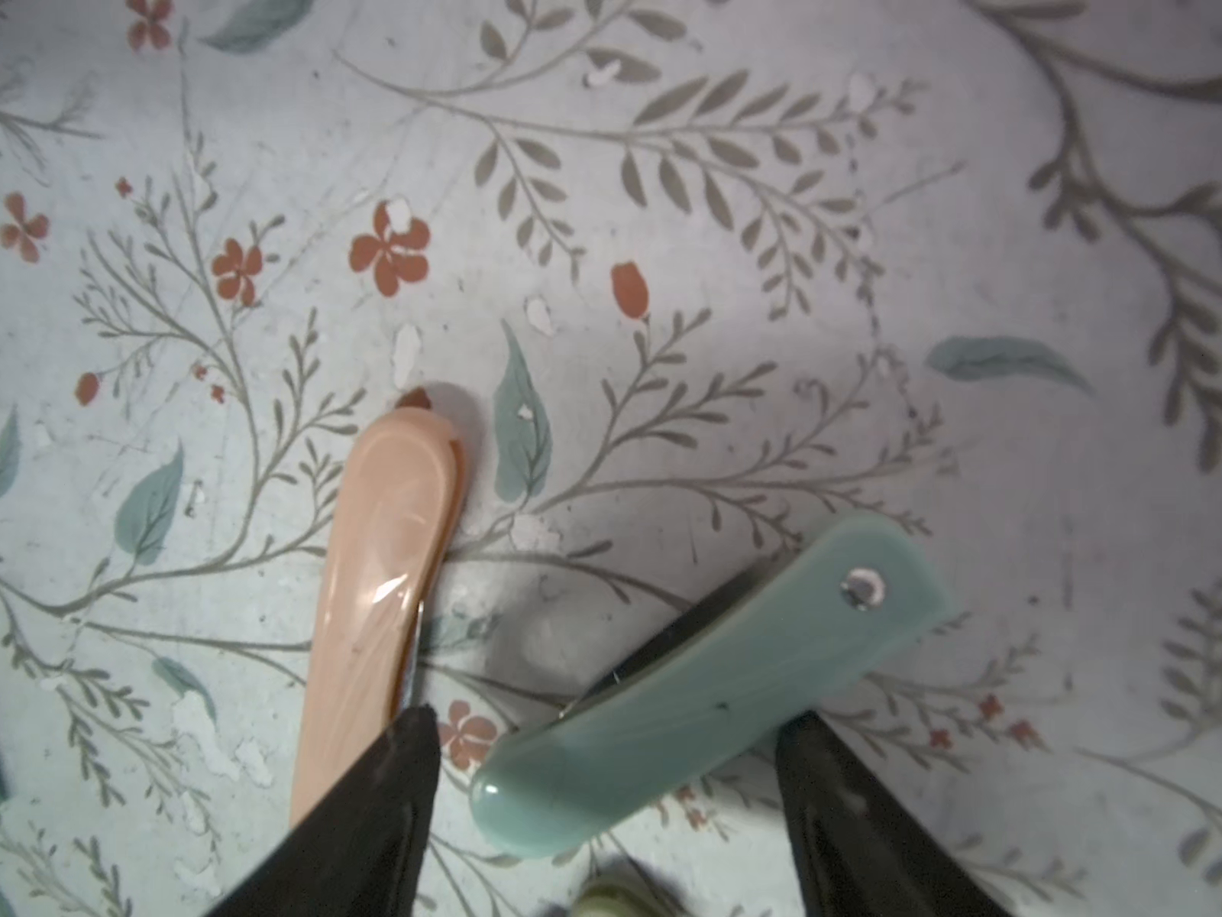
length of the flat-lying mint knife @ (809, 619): 0.096 meters
